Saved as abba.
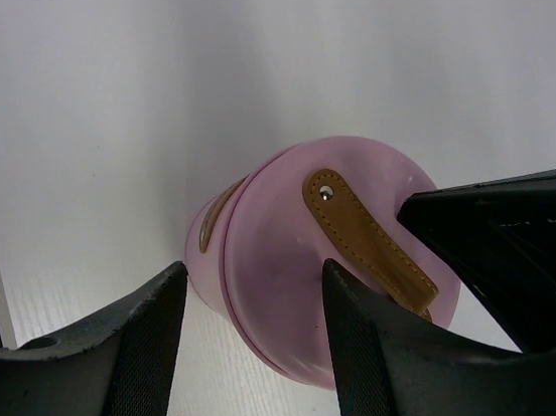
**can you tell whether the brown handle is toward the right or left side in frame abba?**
right

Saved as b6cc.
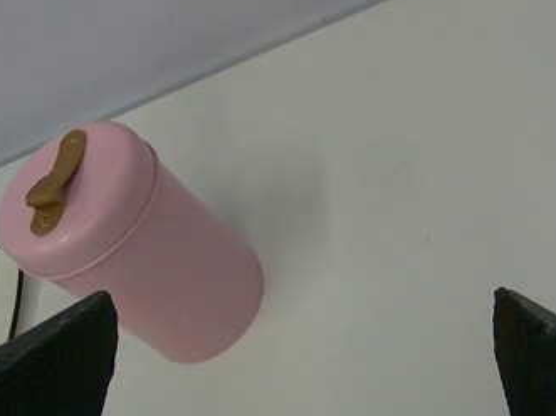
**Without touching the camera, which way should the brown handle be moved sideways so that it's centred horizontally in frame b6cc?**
right

